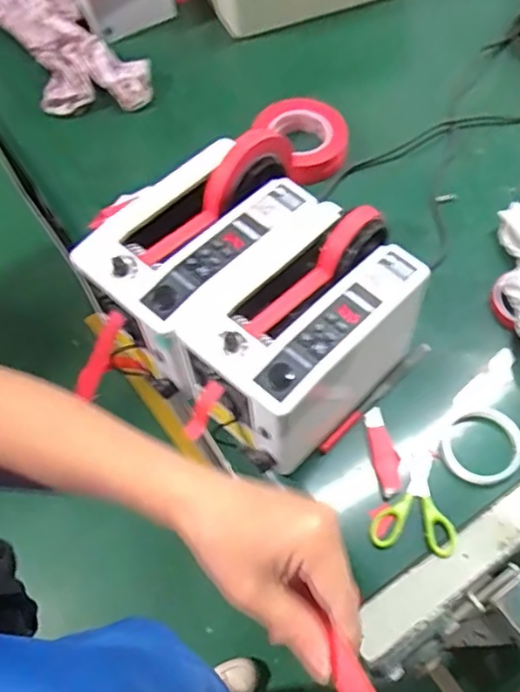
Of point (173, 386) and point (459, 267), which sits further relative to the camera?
point (459, 267)

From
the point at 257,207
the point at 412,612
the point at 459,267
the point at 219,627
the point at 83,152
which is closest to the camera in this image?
the point at 412,612

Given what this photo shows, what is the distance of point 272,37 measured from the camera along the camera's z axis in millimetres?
983

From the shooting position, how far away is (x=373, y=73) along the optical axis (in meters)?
0.955

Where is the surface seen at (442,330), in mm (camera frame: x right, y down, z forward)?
(220, -15, 673)

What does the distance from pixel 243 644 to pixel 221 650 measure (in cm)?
4.9

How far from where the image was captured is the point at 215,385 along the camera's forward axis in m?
0.539

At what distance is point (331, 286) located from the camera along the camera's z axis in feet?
1.785

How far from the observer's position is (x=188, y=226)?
0.595 m

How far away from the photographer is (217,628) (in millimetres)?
1198

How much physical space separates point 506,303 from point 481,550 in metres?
0.300

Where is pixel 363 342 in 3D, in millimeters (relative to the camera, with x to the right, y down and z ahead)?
(95, 0, 514)

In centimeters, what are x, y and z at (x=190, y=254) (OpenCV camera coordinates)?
(-6.1, -8.0, 57.4)

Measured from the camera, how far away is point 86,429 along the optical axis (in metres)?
0.311

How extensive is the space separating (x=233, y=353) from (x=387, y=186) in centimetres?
39.0

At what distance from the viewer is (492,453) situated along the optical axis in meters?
0.582

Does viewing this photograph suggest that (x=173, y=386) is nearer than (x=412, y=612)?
No

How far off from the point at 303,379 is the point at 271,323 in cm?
7.9

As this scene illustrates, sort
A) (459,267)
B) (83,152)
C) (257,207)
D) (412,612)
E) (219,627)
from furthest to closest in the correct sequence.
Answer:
(219,627) → (83,152) → (459,267) → (257,207) → (412,612)

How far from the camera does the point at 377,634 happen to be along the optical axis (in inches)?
19.46

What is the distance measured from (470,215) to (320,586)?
619 millimetres

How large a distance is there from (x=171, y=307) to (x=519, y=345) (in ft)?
1.319

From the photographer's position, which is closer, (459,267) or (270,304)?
(270,304)
